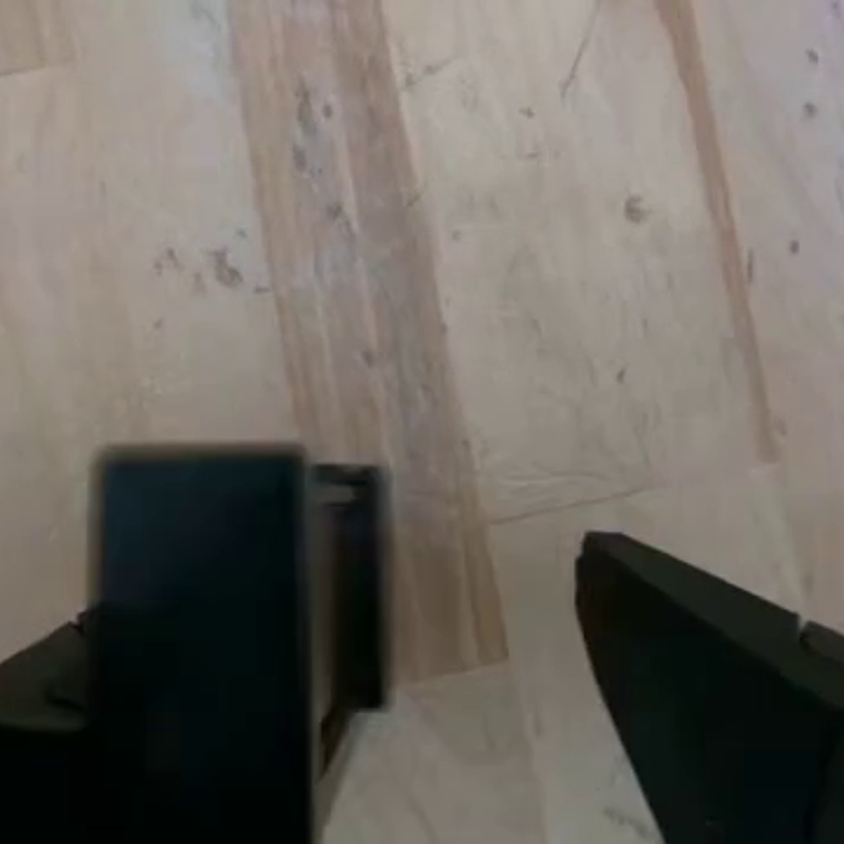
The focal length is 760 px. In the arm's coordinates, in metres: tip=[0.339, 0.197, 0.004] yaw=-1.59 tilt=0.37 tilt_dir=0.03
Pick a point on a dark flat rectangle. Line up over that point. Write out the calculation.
Dark flat rectangle: at (205, 613)
Where the gripper would land: (402, 547)
Gap right in the image ≈ -0.019 m
Gap up in the image ≈ 0.005 m (measured in the arm's xy plane; from this camera angle, the point appears below the landing spot)
Image right, in the arm's axes = (cos(yaw), sin(yaw)) = (cos(-1.59), sin(-1.59)) = (-0.019, -1.000)
Image up, in the arm's axes = (-sin(yaw), cos(yaw)) = (1.000, -0.019)
Move = gap right × image right + gap up × image up = -0.019 × (-0.019, -1.000) + 0.005 × (1.000, -0.019) = (0.005, 0.019) m
Goal = tip + move = (0.339, 0.197) + (0.005, 0.019) = (0.344, 0.216) m
Length of the move = √(0.005² + 0.019²) = 0.01965 m
Already lined up (within 0.02 m)? 0.01965 < 0.02, so yes
